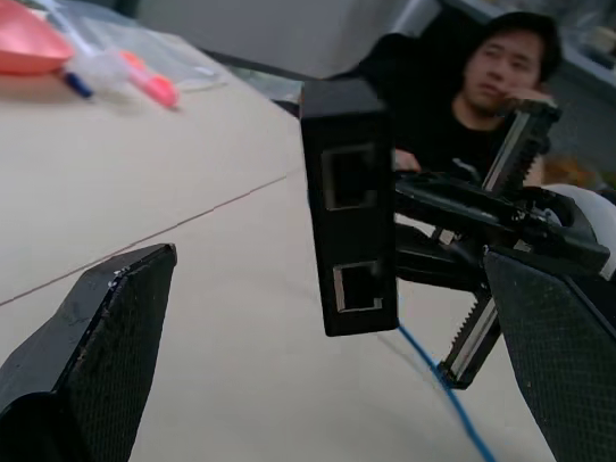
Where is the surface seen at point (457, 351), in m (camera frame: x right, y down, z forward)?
(0.065, 0.053, 0.201)

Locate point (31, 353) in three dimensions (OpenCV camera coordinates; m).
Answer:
(-0.038, 0.017, 0.060)

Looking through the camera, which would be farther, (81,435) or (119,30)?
(119,30)

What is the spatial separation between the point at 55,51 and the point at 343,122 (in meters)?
0.45

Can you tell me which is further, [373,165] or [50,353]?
[373,165]

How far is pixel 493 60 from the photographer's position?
1.05 metres

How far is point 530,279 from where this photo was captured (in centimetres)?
8.5

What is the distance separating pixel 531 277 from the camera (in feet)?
0.28

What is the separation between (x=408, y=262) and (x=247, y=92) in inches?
25.10

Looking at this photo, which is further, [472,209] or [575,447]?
[472,209]

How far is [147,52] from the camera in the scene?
630mm

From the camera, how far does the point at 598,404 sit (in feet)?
0.22

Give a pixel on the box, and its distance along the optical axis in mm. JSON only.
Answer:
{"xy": [348, 205], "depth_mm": 103}

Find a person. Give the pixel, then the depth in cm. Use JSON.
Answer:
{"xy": [491, 66], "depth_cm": 105.1}

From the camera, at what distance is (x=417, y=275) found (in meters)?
0.17

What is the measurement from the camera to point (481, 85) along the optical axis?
1.07 metres

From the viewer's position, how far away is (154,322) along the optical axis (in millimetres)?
85

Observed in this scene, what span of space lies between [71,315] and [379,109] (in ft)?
0.23
